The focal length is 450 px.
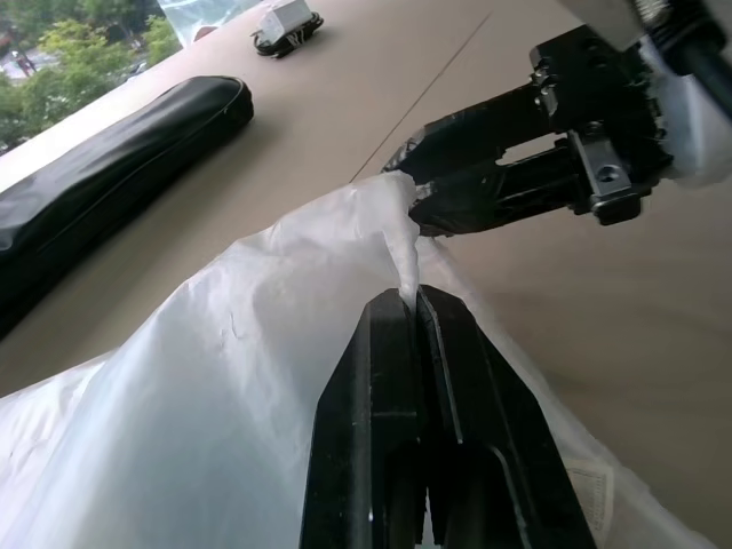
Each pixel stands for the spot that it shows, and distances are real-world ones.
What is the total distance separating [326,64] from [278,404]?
1.470 ft

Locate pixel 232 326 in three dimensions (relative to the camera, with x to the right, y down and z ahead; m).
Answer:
(-0.031, 0.012, 0.108)

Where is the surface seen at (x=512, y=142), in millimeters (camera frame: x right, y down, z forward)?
(51, -47, 158)

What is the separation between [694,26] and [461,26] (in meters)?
0.410

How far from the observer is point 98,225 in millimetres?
304

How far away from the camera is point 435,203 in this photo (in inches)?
6.19

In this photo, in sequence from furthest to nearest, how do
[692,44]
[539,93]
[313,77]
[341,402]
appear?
[313,77] > [539,93] > [692,44] > [341,402]

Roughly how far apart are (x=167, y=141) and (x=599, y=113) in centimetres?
29.2

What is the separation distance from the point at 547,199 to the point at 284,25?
1.443ft

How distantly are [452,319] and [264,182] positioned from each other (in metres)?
0.288

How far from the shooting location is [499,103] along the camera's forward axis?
0.154 meters

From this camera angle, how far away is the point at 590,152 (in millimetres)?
137

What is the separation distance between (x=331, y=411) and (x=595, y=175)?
0.371 feet

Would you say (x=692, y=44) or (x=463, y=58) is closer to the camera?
(x=692, y=44)

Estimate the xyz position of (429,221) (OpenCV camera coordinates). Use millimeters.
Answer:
(23, -20, 161)

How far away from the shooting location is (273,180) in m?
0.339

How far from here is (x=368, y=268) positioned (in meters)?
0.115

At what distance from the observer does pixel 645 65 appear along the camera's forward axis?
0.408 feet

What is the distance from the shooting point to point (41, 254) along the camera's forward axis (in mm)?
277

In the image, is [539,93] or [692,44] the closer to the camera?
[692,44]

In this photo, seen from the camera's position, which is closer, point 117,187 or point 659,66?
point 659,66

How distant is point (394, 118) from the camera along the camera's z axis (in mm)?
354

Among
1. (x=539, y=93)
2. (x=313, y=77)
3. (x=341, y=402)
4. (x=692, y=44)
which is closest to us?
(x=341, y=402)
